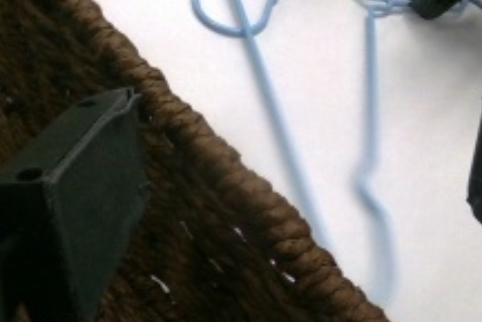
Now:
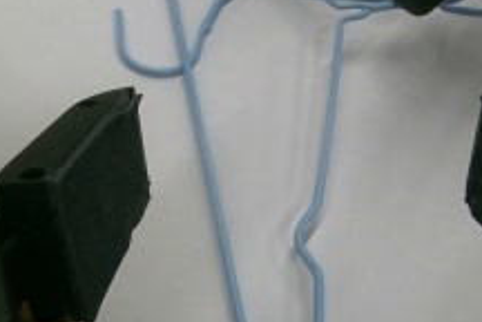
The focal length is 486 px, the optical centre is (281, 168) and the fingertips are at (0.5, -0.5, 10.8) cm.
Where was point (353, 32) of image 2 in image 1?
[390, 22]
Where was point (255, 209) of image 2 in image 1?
[322, 160]
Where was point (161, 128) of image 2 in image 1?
[233, 81]
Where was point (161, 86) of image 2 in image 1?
[230, 44]
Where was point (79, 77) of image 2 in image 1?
[159, 26]
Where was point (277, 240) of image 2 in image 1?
[342, 188]
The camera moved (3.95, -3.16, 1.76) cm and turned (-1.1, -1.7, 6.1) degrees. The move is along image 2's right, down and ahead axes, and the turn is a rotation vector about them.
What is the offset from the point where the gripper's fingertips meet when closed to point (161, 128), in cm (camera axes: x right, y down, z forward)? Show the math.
Same point in image 1: (233, 81)
Lens distortion: small
Corrected for the turn = (233, 81) rotated by (1.1, 1.7, -6.1) degrees = (238, 76)
Shift in x = 238 - 161 = 77 px
Pixels from centre = 238 - 281 = -43 px
Depth = (focal length × move right - pixels from centre × move ahead) / shift = (486 × 3.95 - (-43) × 1.76) / 77 = (1919.7 - (-75.68)) / 77 = 1995.38 / 77 = 25.9 cm
Right of the camera = (x - centre x) × depth / focal length = (161 - 281) × 25.9 / 486 = -6.4 cm
Down from the camera = (y - centre y) × depth / focal length = (128 - 168) × 25.9 / 486 = -2.1 cm
From the fingertips = (right, down, depth) - fingertips = (-6.4, -2.1, 25.9) - (0.5, -0.5, 10.8) = (-6.9, -1.6, 15.1) cm
Between the fingers? no
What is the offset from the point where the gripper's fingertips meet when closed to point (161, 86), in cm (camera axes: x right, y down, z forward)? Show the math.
Same point in image 1: (230, 44)
Lens distortion: small
Corrected for the turn = (230, 44) rotated by (1.1, 1.7, -6.1) degrees = (231, 40)
Shift in x = 231 - 161 = 70 px
Pixels from centre = 231 - 281 = -50 px
Depth = (focal length × move right - pixels from centre × move ahead) / shift = (486 × 3.95 - (-50) × 1.76) / 70 = (1919.7 - (-88)) / 70 = 2007.7 / 70 = 28.7 cm
Right of the camera = (x - centre x) × depth / focal length = (161 - 281) × 28.7 / 486 = -7.1 cm
Down from the camera = (y - centre y) × depth / focal length = (86 - 168) × 28.7 / 486 = -4.8 cm
From the fingertips = (right, down, depth) - fingertips = (-7.1, -4.8, 28.7) - (0.5, -0.5, 10.8) = (-7.6, -4.3, 17.9) cm
Between the fingers? no
